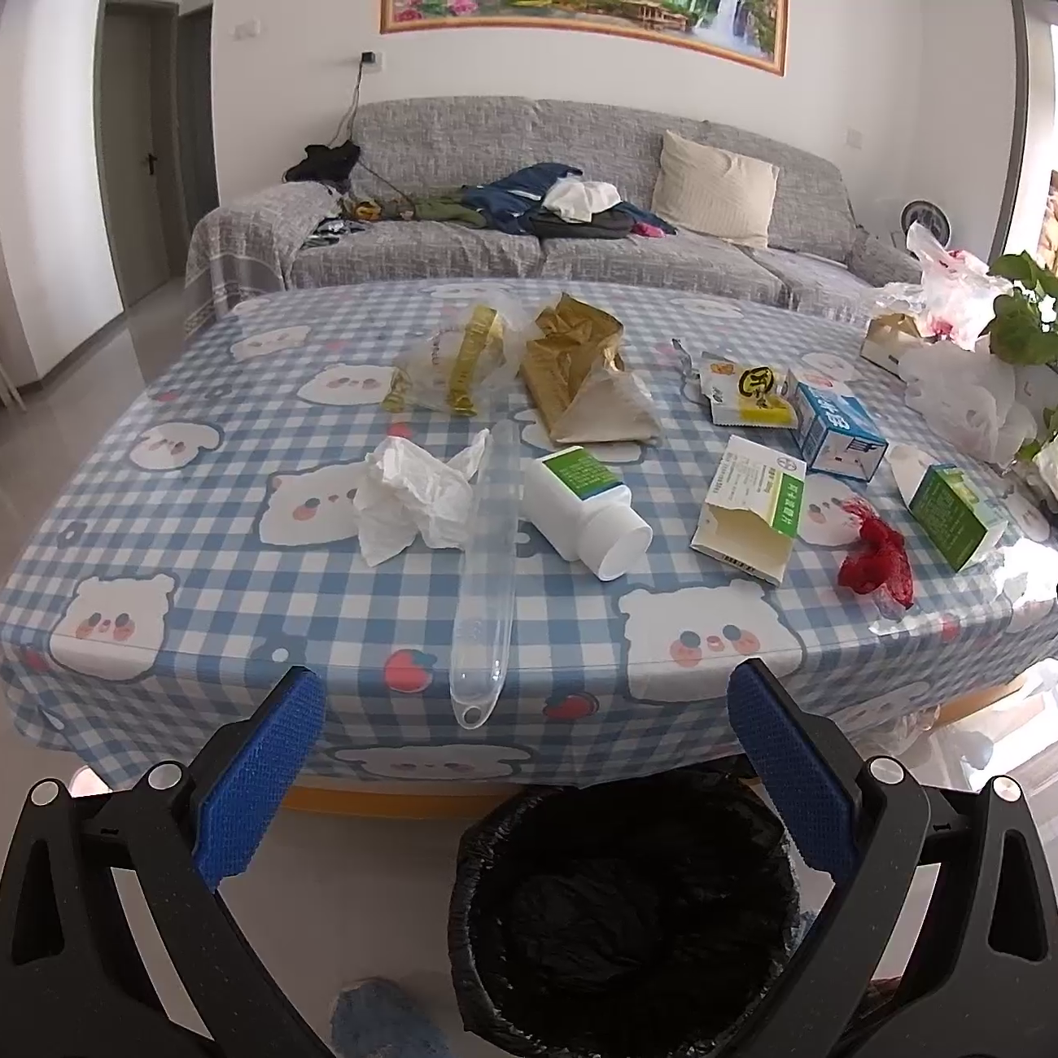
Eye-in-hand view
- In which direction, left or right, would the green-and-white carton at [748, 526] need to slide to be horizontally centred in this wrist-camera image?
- left
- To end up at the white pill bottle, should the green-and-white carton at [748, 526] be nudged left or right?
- left
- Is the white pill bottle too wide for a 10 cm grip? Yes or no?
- no
